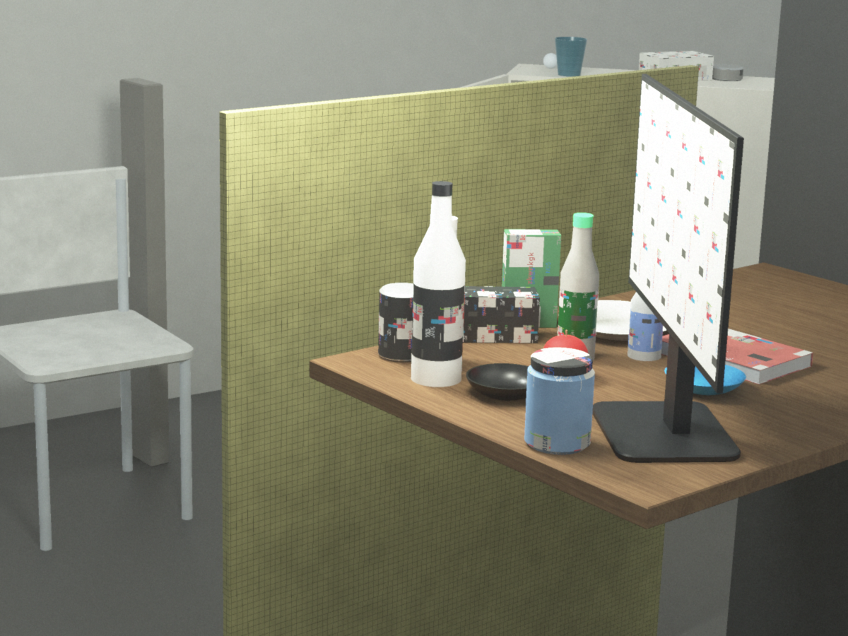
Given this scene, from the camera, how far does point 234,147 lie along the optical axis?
2657 millimetres

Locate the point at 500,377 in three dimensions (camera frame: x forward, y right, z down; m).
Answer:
(2.485, 0.115, 0.089)

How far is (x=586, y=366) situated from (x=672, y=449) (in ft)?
0.54

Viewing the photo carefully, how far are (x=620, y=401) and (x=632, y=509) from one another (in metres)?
0.35

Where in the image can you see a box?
[501, 314]

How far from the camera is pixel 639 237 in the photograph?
7.960 feet

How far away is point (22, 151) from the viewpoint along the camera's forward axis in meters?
4.70

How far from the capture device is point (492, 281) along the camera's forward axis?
10.150 ft

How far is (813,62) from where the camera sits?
3.08 m

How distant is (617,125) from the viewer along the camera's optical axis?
320.8cm

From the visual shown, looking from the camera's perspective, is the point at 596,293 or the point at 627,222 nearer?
the point at 596,293

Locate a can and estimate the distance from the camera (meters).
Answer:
[396,322], 2.558 meters

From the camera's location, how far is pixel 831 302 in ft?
9.78

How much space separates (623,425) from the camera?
230.5 cm

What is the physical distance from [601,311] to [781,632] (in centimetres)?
93.0

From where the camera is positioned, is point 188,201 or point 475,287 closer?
point 475,287

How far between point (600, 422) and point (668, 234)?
11.03 inches

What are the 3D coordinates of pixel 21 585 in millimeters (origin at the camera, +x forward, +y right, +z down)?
(3886, -942, 626)

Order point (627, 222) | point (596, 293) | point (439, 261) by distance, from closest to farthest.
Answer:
point (439, 261) < point (596, 293) < point (627, 222)
